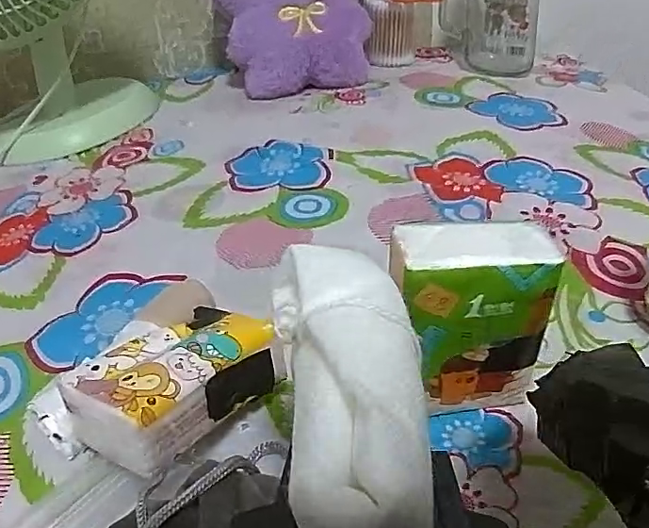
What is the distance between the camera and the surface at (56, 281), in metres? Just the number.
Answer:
0.308
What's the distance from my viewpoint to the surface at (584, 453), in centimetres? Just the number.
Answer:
11.9
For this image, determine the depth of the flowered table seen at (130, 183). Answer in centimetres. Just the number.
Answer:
40.5
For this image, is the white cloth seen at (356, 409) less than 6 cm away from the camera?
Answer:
no
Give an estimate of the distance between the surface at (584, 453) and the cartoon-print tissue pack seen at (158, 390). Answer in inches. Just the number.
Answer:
5.1
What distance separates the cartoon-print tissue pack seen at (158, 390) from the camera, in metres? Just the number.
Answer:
0.179
